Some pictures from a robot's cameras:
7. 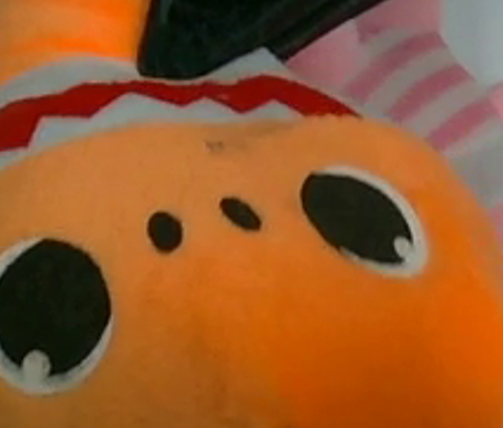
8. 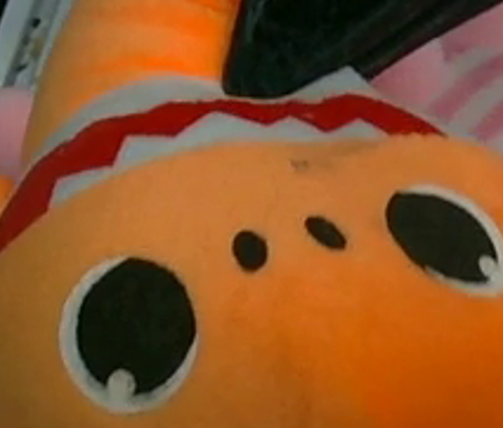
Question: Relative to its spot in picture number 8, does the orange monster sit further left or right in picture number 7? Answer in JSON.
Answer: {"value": "left"}

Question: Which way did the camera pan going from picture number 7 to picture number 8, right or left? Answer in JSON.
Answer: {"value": "left"}

